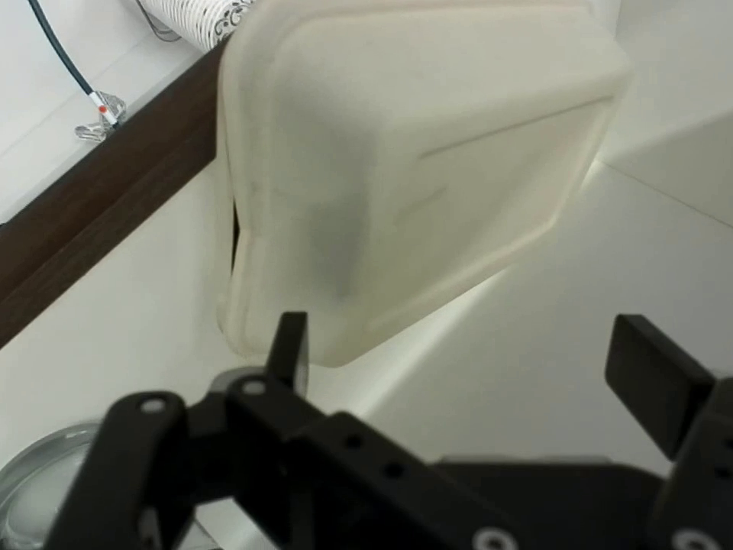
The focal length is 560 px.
**Relative to the camera, is point (65, 151) nearer than point (338, 266)?**
No

**Now find how far point (201, 338) is from point (88, 359). Use a full sentence.**
The Euclidean distance from point (88, 359) to point (201, 338) measures 5.3 centimetres.

**in the picture how much farther away point (227, 260) is than point (438, 40)
Use a full sentence.**
From the camera, point (227, 260) is more distant than point (438, 40) by 4.0 centimetres.

